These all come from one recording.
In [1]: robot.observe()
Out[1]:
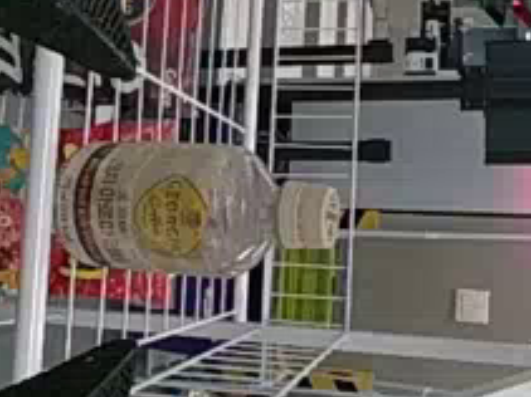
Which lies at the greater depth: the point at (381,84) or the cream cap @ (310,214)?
The point at (381,84).
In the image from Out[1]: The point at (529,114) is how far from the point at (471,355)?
1072 millimetres.
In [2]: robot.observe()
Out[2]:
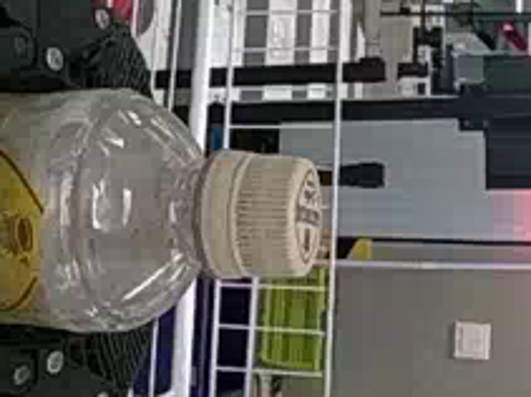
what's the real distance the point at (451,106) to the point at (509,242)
855 millimetres.
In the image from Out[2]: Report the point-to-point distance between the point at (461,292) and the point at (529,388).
383 millimetres.
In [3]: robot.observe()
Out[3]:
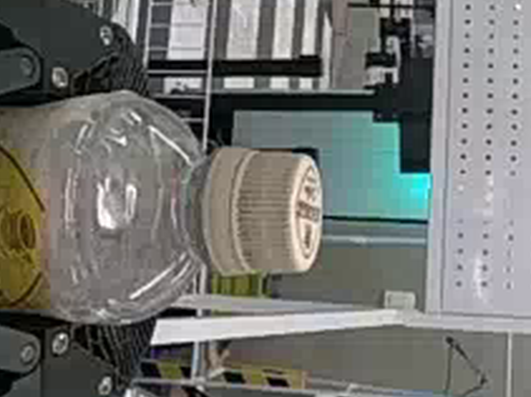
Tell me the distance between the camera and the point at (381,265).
2126 millimetres.
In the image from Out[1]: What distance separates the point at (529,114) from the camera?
1303 millimetres.
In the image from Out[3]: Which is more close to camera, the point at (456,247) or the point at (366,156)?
The point at (456,247).
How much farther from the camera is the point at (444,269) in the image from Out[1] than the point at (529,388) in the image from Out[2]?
273 millimetres.
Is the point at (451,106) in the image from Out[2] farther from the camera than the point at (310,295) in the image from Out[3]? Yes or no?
No.
